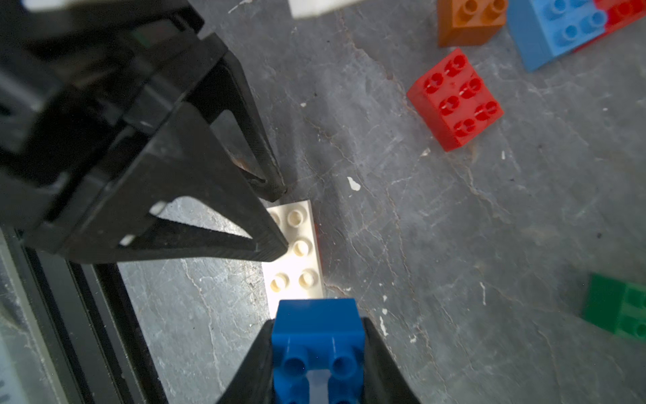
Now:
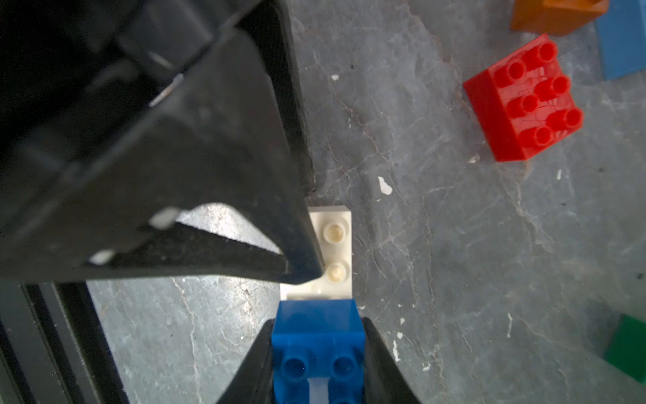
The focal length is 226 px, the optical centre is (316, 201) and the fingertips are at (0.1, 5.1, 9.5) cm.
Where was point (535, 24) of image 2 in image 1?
[457, 39]
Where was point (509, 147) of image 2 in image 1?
[449, 139]
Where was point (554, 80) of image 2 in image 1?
[469, 82]
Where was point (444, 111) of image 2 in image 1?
[394, 118]
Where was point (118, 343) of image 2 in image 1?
[153, 338]
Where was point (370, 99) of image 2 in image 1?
[332, 117]
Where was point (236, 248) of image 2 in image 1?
[217, 236]
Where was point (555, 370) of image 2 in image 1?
[535, 332]
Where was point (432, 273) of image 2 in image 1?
[405, 253]
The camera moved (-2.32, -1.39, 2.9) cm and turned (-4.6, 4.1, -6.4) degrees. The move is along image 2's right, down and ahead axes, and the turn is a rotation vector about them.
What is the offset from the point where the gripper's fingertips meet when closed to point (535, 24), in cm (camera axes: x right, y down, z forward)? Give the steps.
Same point in image 1: (457, 39)
Lens distortion: small
Without the rotation = (457, 39) rotated by (4.6, -4.1, 6.4) degrees = (461, 35)
Shift in x = 461 − 535 = -74 px
Pixels from centre = 461 − 316 = 145 px
Depth = (focal length × move right − pixels from centre × move ahead) ÷ shift = (226 × (-2.32) − 145 × 2.9) ÷ (-74) = (-524.32 − 420.5) ÷ (-74) = -944.82 ÷ (-74) = 12.8 cm
Right of the camera ≈ 12.4 cm
Down from the camera ≈ -9.4 cm
Offset = (right, down, depth) − fingertips = (12.4, -9.4, 12.8) − (0.1, 5.1, 9.5) = (12.3, -14.5, 3.3) cm
Between the fingers? no
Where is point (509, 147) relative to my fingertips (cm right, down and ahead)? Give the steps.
Same point in image 1: (449, 139)
Lens distortion: small
Without the rotation = (449, 139) rotated by (4.6, -4.1, 6.4) degrees = (438, 136)
Shift in x = 438 − 509 = -71 px
Pixels from centre = 438 − 316 = 122 px
Depth = (focal length × move right − pixels from centre × move ahead) ÷ shift = (226 × (-2.32) − 122 × 2.9) ÷ (-71) = (-524.32 − 353.8) ÷ (-71) = -878.12 ÷ (-71) = 12.4 cm
Right of the camera ≈ 10.6 cm
Down from the camera ≈ -2.8 cm
Offset = (right, down, depth) − fingertips = (10.6, -2.8, 12.4) − (0.1, 5.1, 9.5) = (10.5, -7.9, 2.9) cm
Between the fingers? no
